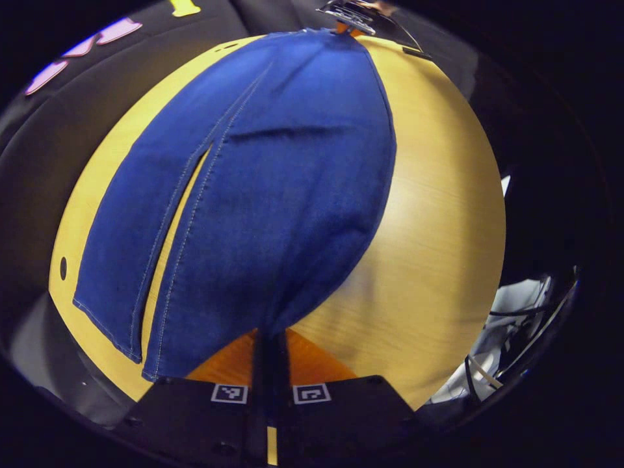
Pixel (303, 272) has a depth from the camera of 14 cm.
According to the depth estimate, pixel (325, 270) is 14 cm from the camera.
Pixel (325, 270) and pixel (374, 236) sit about 4 cm from each other.
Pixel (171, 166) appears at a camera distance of 17 cm.
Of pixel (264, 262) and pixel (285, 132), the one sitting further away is pixel (285, 132).
